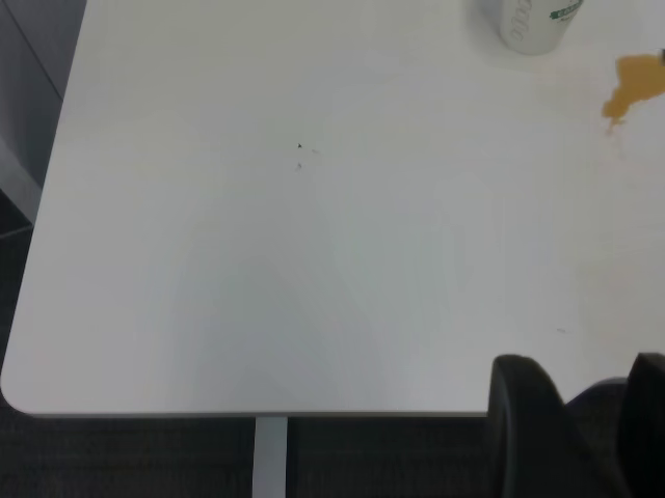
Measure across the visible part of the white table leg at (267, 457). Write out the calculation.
True size ≈ 6.9 cm
Edge pixels: (254, 457), (286, 458)
Apparent size = √((286 - 254)² + (458 - 457)²) = 32 px
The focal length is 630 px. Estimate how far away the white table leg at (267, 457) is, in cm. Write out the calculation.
Distance from the camera = focal length × true size / apparent size = 630 × 6.9 / 32 = 135.8 cm
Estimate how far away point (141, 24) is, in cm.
63.7
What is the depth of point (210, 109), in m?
0.589
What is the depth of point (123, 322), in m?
0.499
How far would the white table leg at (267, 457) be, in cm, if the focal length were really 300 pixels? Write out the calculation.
Distance from the camera = focal length × true size / apparent size = 300 × 6.9 / 32 = 64.7 cm
